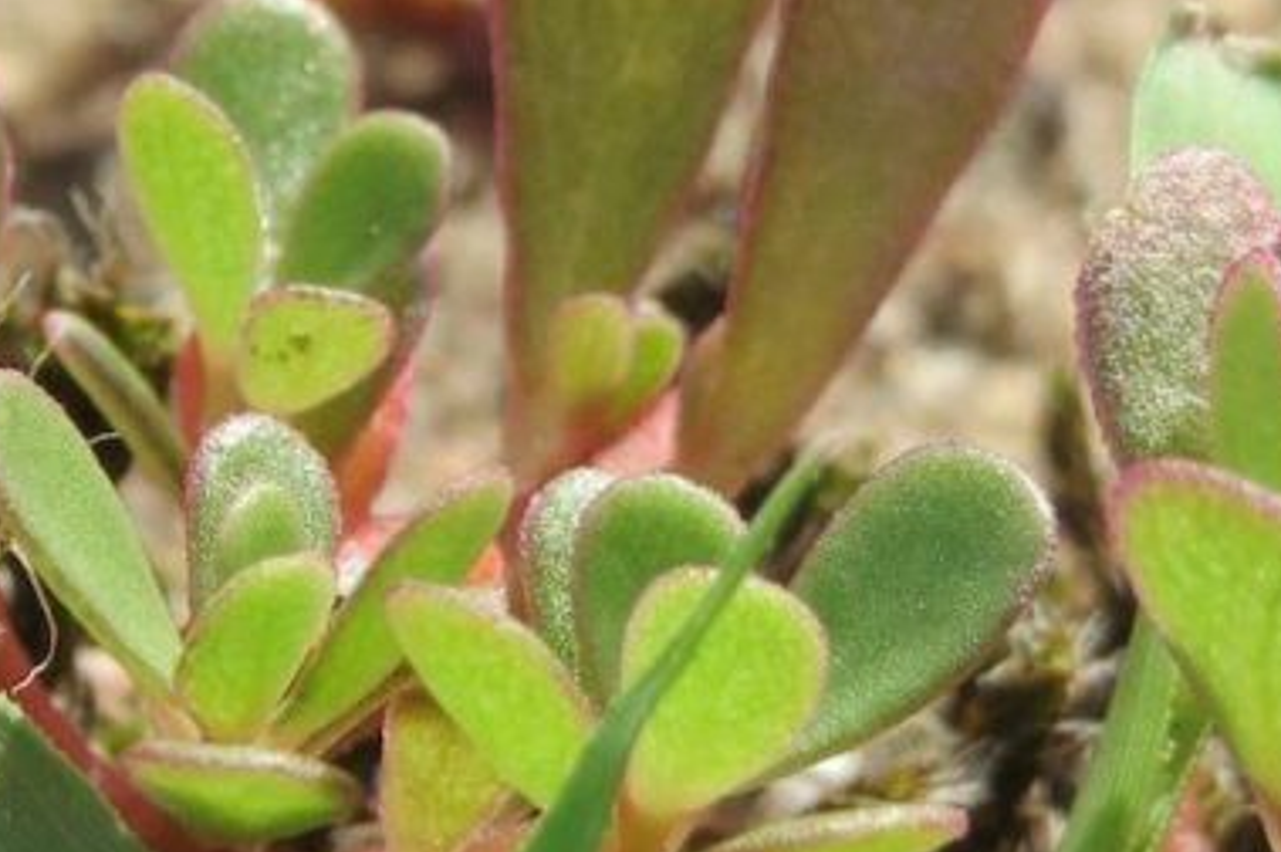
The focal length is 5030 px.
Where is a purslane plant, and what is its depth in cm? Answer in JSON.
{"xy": [501, 667], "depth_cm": 11.1}
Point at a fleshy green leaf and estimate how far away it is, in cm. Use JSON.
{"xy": [883, 59], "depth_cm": 12.9}
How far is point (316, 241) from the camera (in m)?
0.132
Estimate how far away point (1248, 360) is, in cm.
11.2
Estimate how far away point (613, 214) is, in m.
0.134
